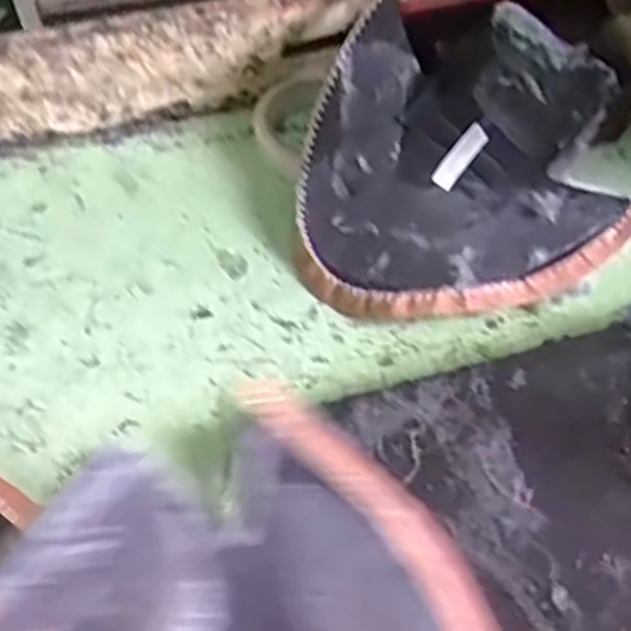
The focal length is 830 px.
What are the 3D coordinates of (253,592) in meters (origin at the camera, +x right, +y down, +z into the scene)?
(-0.022, 0.100, 0.296)

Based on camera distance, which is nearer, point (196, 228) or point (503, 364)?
point (503, 364)

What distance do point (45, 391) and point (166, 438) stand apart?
0.08 m

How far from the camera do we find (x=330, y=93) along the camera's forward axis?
0.56 metres

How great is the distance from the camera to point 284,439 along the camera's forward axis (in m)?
0.34

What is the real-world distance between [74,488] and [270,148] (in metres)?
0.36

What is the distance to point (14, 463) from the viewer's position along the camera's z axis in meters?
0.45

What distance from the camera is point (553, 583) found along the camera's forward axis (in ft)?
1.28

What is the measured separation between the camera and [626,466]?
429mm

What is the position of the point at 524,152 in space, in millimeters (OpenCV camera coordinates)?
(137, -106, 550)

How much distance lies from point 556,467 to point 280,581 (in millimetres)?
184

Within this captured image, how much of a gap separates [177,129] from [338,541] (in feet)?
1.25

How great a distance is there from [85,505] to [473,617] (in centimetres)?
15.5

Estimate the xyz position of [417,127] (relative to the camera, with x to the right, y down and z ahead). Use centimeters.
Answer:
(6.7, -12.3, 55.4)

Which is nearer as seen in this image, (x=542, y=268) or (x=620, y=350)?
(x=620, y=350)

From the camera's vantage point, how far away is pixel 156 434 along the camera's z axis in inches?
18.20

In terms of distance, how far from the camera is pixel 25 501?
414mm

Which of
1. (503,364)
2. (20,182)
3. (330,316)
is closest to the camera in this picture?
(503,364)

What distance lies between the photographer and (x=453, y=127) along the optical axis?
0.55 metres

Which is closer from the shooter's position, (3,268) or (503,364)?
(503,364)

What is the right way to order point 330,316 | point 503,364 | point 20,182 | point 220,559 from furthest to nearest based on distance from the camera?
point 20,182
point 330,316
point 503,364
point 220,559

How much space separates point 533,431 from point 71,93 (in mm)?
381

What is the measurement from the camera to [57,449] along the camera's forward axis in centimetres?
45.5
